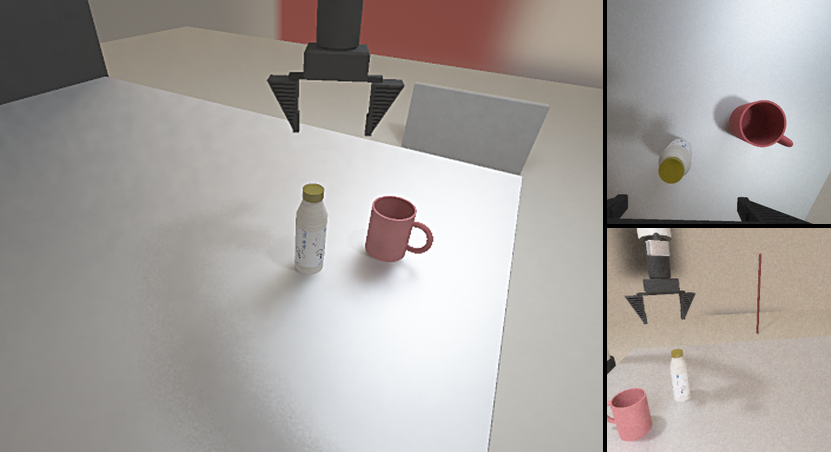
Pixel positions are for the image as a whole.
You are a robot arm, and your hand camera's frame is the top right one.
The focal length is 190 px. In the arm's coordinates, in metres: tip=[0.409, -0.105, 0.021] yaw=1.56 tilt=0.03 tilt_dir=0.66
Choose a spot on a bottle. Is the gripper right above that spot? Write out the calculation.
Bottle: at (673, 164)
Where the gripper would land: (687, 164)
Offset right in the image ≈ -0.016 m
Offset up in the image ≈ 0.009 m
Image right, in the arm's axes = (cos(yaw), sin(yaw)) = (cos(1.56), sin(1.56)) = (0.011, 1.000)
Image up, in the arm's axes = (-sin(yaw), cos(yaw)) = (-1.000, 0.011)
Move = offset right × image right + offset up × image up = -0.016 × (0.011, 1.000) + 0.009 × (-1.000, 0.011) = (-0.009, -0.016) m
Target = tip + move = (0.409, -0.105) + (-0.009, -0.016) = (0.400, -0.121) m
Length of the move = √((-0.009)² + (-0.016)²) = 0.018 m
Lined up (within 0.02 m)? 0.018 < 0.02, so yes
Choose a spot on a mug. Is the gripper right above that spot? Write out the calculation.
Mug: at (759, 124)
Where the gripper would land: (687, 164)
Offset right in the image ≈ 0.131 m
Offset up in the image ≈ 0.052 m
Image right, in the arm's axes = (cos(yaw), sin(yaw)) = (cos(1.56), sin(1.56)) = (0.011, 1.000)
Image up, in the arm's axes = (-sin(yaw), cos(yaw)) = (-1.000, 0.011)
Move = offset right × image right + offset up × image up = 0.131 × (0.011, 1.000) + 0.052 × (-1.000, 0.011) = (-0.051, 0.132) m
Target = tip + move = (0.409, -0.105) + (-0.051, 0.132) = (0.358, 0.027) m
Length of the move = √((-0.051)² + 0.132²) = 0.142 m
Lined up (within 0.02 m)? 0.142 ≥ 0.02, so no
